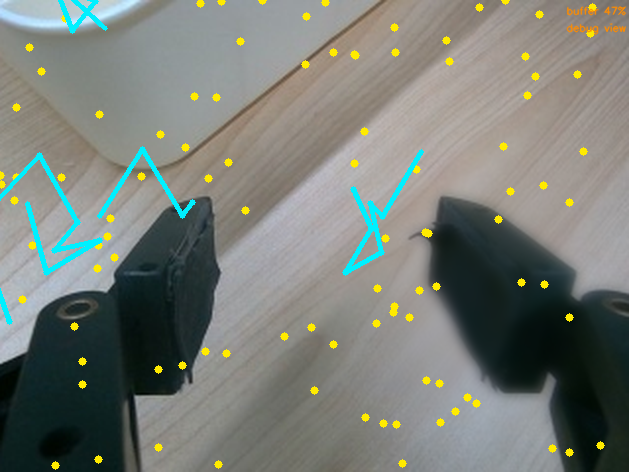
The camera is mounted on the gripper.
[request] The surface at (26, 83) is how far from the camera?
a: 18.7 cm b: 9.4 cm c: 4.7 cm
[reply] a
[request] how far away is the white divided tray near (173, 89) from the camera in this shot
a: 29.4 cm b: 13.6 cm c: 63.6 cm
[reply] b
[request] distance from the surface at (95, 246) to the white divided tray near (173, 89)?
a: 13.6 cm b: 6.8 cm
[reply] b
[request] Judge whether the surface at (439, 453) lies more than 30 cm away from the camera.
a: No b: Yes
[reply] a
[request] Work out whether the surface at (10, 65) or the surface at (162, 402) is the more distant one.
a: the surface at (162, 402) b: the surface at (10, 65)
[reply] b
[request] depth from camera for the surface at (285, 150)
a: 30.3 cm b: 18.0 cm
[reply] b
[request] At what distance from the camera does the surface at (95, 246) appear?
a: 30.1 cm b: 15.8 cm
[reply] b
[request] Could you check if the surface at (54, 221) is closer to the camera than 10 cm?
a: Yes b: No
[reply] b
